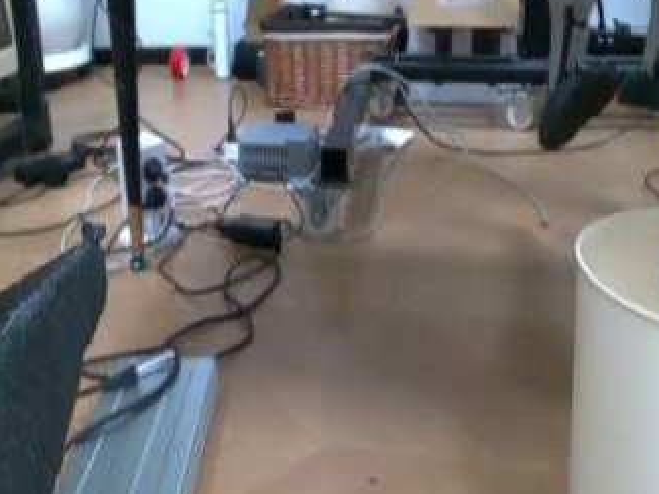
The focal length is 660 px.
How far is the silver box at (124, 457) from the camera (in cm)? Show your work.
Real size ~ 14.2 cm
Edges: (78, 447), (199, 474)
Size in the image = sqrt((199 - 78)**2 + (474 - 447)**2) = 124 px
Depth = focal length * real size / size in the image = 660 * 14.2 / 124 = 75.6 cm
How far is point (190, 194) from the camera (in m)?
1.547
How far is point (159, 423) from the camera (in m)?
0.783
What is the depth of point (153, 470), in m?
0.718
